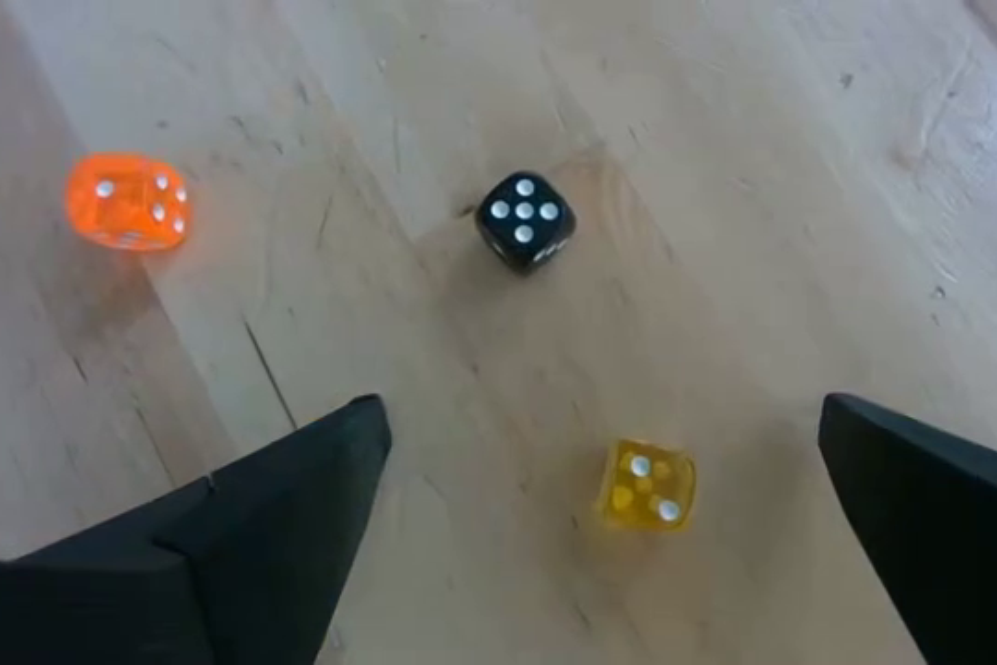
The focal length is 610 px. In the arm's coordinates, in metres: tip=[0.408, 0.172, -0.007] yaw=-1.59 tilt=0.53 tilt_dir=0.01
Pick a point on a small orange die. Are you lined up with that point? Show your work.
Small orange die: pixel (126, 187)
Spot straight below the gripper: (619, 431)
Error right in the picture ≈ -0.086 m
Error up in the picture ≈ 0.040 m
Picture right, in the arm's axes = (cos(yaw), sin(yaw)) = (cos(-1.59), sin(-1.59)) = (-0.019, -1.000)
Picture up, in the arm's axes = (-sin(yaw), cos(yaw)) = (1.000, -0.019)
Move = error right × picture right + error up × picture up = -0.086 × (-0.019, -1.000) + 0.040 × (1.000, -0.019) = (0.042, 0.085) m
Target = tip + move = (0.408, 0.172) + (0.042, 0.085) = (0.450, 0.257) m
Length of the move = √(0.042² + 0.085²) = 0.095 m
Lined up (within 0.02 m)? 0.095 ≥ 0.02, so no
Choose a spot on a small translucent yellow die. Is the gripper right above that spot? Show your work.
Small translucent yellow die: pixel (647, 490)
Spot straight below the gripper: (619, 431)
Error right in the picture ≈ 0.004 m
Error up in the picture ≈ -0.010 m
Picture right, in the arm's axes = (cos(yaw), sin(yaw)) = (cos(-1.59), sin(-1.59)) = (-0.019, -1.000)
Picture up, in the arm's axes = (-sin(yaw), cos(yaw)) = (1.000, -0.019)
Move = error right × picture right + error up × picture up = 0.004 × (-0.019, -1.000) + (-0.010) × (1.000, -0.019) = (-0.010, -0.004) m
Target = tip + move = (0.408, 0.172) + (-0.010, -0.004) = (0.398, 0.168) m
Length of the move = √((-0.010)² + (-0.004)²) = 0.011 m
Lined up (within 0.02 m)? 0.011 < 0.02, so yes
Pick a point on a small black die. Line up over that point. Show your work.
Small black die: pixel (523, 211)
Spot straight below the gripper: (619, 431)
Error right in the picture ≈ -0.017 m
Error up in the picture ≈ 0.038 m
Picture right, in the arm's axes = (cos(yaw), sin(yaw)) = (cos(-1.59), sin(-1.59)) = (-0.019, -1.000)
Picture up, in the arm's axes = (-sin(yaw), cos(yaw)) = (1.000, -0.019)
Move = error right × picture right + error up × picture up = -0.017 × (-0.019, -1.000) + 0.038 × (1.000, -0.019) = (0.038, 0.016) m
Target = tip + move = (0.408, 0.172) + (0.038, 0.016) = (0.446, 0.188) m
Length of the move = √(0.038² + 0.016²) = 0.041 m
Lined up already (within 0.02 m)? 0.041 ≥ 0.02, so no
